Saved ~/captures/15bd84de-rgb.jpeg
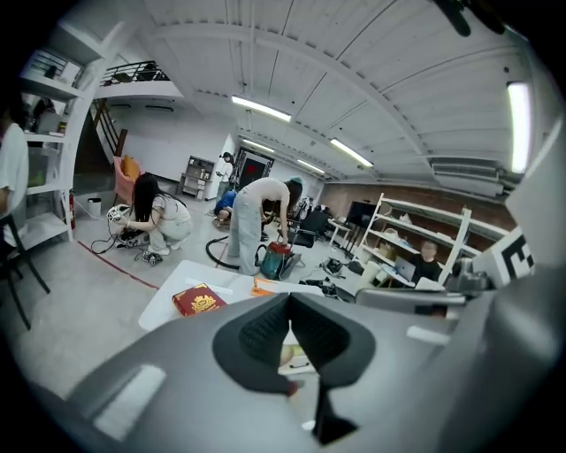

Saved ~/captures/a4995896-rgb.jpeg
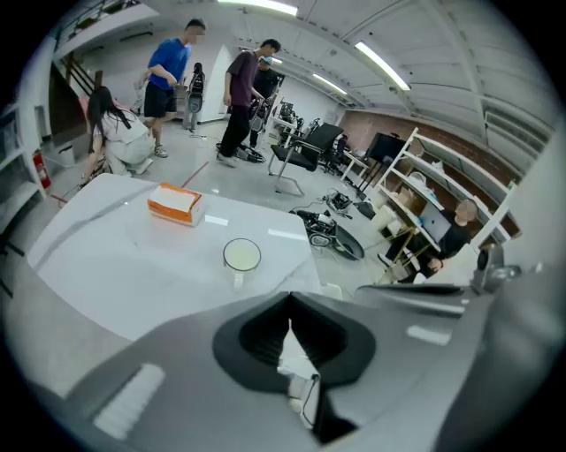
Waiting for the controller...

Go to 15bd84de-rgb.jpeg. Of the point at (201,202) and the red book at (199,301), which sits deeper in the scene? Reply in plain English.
Of the pair the point at (201,202) and the red book at (199,301), the one farther out is the point at (201,202).
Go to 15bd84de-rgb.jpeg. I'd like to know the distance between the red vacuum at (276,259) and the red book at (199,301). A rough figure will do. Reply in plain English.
The red vacuum at (276,259) and the red book at (199,301) are 1.2 m apart.
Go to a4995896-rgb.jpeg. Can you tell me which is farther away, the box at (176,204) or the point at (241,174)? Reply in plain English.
Between the box at (176,204) and the point at (241,174), the more distant from the lens is the point at (241,174).
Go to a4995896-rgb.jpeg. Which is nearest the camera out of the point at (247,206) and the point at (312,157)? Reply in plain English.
Between the point at (247,206) and the point at (312,157), the one more in the foreground is the point at (247,206).
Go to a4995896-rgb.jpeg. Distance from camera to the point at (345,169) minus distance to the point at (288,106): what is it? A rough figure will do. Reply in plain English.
Behind the point at (288,106), at a greater camera distance, sits the point at (345,169), by 1.8 m.
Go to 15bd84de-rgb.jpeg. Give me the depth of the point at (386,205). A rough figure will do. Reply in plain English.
Relative to the camera, the point at (386,205) sits at a depth of 3.2 m.
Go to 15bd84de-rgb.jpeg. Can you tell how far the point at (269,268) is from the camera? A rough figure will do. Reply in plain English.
The range from the camera to the point at (269,268) is 1.6 m.
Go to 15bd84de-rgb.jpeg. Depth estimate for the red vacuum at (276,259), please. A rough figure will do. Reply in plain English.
In camera coordinates, the red vacuum at (276,259) has a depth of 1.6 m.
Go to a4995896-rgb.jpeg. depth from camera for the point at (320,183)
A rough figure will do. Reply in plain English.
Relative to the camera, the point at (320,183) sits at a depth of 2.5 m.
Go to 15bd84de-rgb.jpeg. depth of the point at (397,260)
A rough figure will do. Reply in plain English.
The camera sees the point at (397,260) at a depth of 1.4 m.
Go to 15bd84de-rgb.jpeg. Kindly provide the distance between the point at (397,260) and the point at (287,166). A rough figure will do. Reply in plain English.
A straight line from the point at (397,260) to the point at (287,166) would be 5.5 m long.
